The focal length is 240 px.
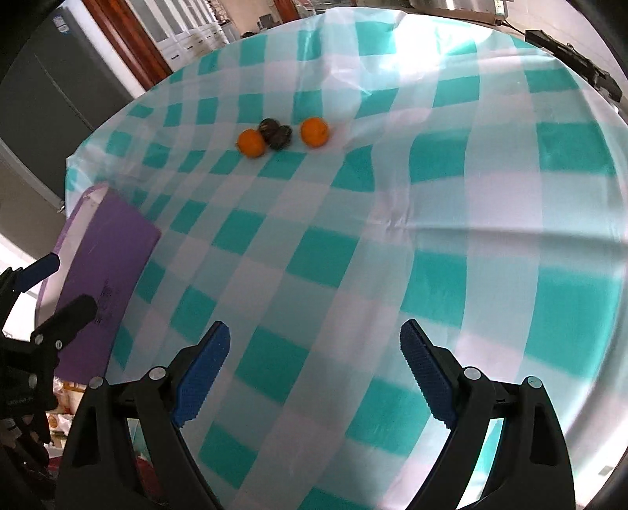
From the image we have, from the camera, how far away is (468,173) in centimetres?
13.5

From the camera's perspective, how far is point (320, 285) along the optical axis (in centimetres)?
22.0

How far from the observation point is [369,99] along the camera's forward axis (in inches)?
10.70

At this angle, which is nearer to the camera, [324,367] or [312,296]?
[324,367]

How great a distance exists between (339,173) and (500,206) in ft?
0.637

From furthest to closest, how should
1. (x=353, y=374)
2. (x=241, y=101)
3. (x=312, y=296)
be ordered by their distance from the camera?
(x=241, y=101) > (x=312, y=296) > (x=353, y=374)

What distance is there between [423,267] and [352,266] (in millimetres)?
64

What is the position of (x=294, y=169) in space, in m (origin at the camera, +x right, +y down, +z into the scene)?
(-0.027, -0.121, 0.301)

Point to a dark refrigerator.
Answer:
[47, 102]

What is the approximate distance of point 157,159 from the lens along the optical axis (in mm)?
413

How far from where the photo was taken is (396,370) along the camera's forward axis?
169 millimetres

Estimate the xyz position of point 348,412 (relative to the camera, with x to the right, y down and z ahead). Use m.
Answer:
(0.026, 0.120, 0.164)

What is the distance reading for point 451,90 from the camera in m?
0.184

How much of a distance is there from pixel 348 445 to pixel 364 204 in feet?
0.748

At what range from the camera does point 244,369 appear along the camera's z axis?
20.2 centimetres

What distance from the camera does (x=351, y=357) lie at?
0.184 meters

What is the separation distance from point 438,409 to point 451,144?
0.181m

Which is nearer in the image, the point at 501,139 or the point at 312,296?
the point at 501,139
